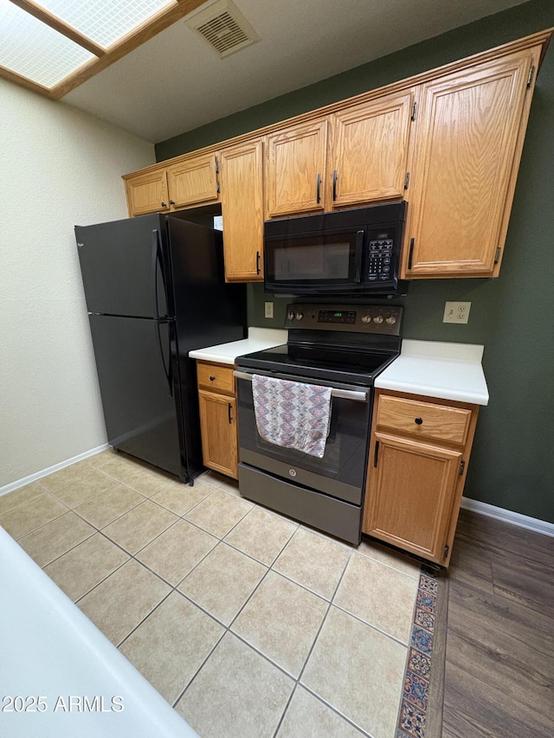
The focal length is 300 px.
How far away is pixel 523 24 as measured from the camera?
133 cm

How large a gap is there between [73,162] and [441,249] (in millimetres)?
2459

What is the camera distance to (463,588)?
53.7 inches

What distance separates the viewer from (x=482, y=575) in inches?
56.1

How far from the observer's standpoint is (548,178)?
1.40 meters

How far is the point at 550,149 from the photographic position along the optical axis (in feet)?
4.51

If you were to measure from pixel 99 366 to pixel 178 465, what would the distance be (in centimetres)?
100

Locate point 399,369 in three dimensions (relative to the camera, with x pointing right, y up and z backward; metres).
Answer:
(0.60, 0.00, -1.47)

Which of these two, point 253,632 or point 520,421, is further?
point 520,421

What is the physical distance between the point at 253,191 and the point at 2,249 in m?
1.56

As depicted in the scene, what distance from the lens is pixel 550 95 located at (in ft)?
4.42

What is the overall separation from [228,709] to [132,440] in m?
1.65

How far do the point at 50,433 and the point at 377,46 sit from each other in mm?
3097

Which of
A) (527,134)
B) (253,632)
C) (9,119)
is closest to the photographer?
(253,632)

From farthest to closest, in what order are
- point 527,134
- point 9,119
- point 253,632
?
1. point 9,119
2. point 527,134
3. point 253,632

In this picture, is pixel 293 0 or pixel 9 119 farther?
pixel 9 119

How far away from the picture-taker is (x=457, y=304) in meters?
1.65

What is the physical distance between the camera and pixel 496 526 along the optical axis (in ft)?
5.60

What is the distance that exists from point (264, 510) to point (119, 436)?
1.29 metres

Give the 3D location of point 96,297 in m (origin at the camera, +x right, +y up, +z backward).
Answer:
(-1.25, 0.50, -2.08)

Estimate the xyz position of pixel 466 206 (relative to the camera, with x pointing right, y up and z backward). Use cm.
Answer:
(82, 70, -130)

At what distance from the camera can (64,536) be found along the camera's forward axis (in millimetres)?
1635

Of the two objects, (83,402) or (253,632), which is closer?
(253,632)
